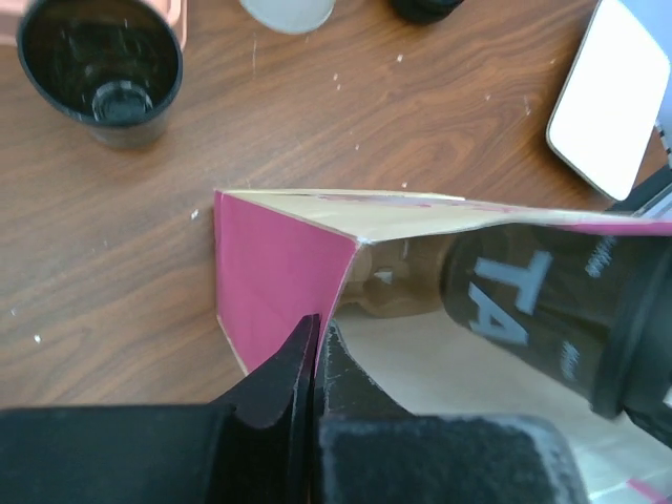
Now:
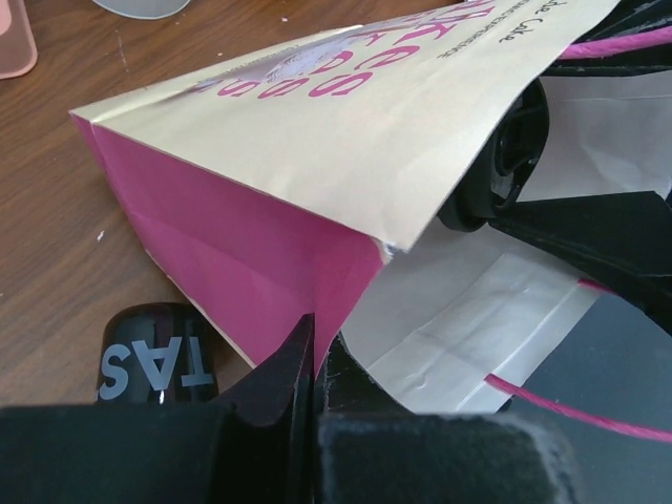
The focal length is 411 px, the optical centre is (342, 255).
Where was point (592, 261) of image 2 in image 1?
moved
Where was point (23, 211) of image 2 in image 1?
[139, 177]
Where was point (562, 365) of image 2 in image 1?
hidden
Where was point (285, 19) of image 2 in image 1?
[399, 58]
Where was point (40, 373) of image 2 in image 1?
[118, 318]
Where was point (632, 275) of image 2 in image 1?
moved
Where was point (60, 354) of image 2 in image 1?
[137, 306]
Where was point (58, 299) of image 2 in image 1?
[147, 260]
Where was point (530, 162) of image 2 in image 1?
moved
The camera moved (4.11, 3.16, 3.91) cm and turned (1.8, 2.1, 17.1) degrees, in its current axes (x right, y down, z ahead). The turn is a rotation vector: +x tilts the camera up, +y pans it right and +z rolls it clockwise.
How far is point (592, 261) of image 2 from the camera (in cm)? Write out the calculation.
Match in image 1: it moved, so can't triangulate
Depth by eye ~ 16.6 cm
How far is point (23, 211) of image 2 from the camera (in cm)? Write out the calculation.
Match in image 1: (139, 177)
Lens distortion: small
With the camera's turn undone = (139, 177) rotated by (-1.8, -2.1, -17.1) degrees = (108, 255)
Disparity in x = 108 - 23 = 85 px
Pixels from centre = 108 - 342 = -234 px
Depth = (focal length * move right - pixels from centre * move ahead) / disparity = (411 * 4.11 - (-234) * 3.91) / 85 = (1689.21 - (-914.94)) / 85 = 2604.15 / 85 = 30.6 cm
